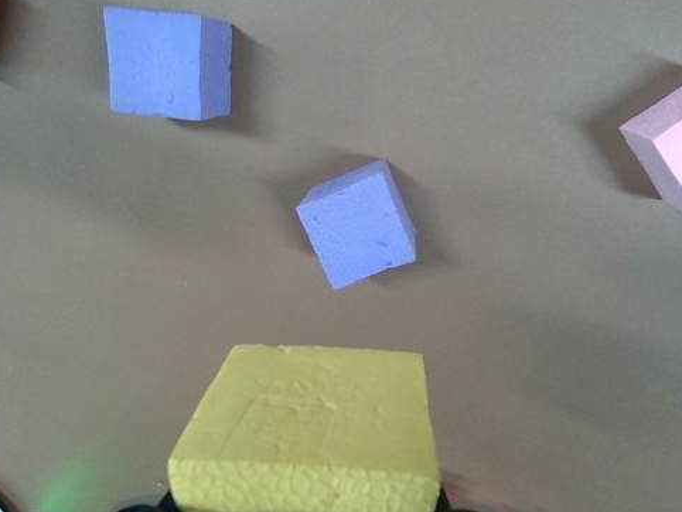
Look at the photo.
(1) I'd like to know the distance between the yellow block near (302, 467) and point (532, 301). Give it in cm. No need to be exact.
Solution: Measured in 3D, the distance from the yellow block near (302, 467) to point (532, 301) is 34cm.
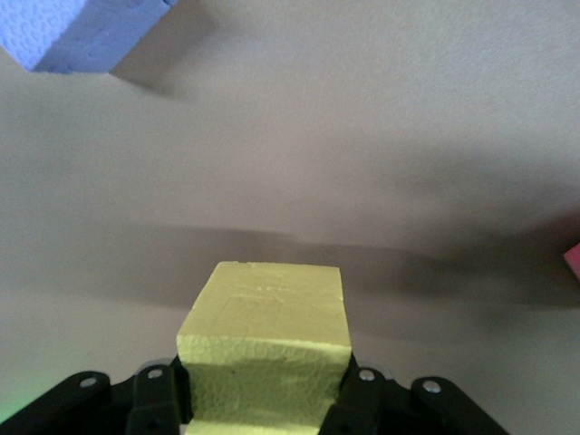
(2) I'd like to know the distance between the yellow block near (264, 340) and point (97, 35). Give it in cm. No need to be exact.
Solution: Measured in 3D, the distance from the yellow block near (264, 340) to point (97, 35) is 14cm.
